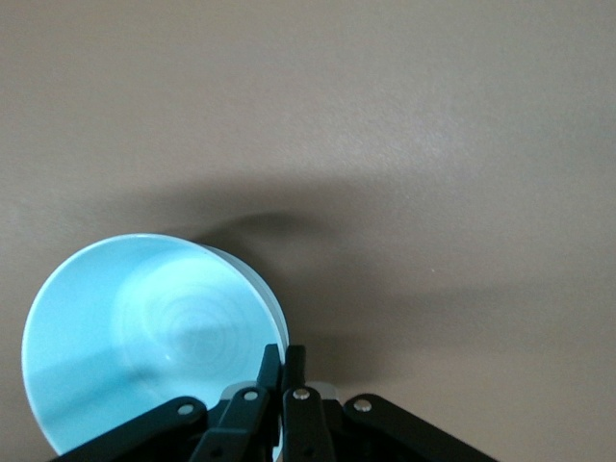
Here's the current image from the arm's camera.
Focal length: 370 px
**Estimate how far from the lens the blue bowl at (144, 336) is. (in millimeters) Format: JSON**
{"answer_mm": 188}

**What's the camera depth reading for the spot at (546, 406)? (in millimeters) Format: JSON**
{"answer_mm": 195}

**How distant is the blue bowl at (144, 336) from the spot at (294, 284)? (in millimeters) Format: JSON**
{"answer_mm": 80}

**Not the pixel distance, the real one: how far is the spot at (346, 253) from the spot at (410, 218)? (in millimeters) Format: JSON**
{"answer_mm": 36}

**For this image, is the spot at (410, 218) less than 300 mm away from the camera? Format: JSON**
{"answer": true}

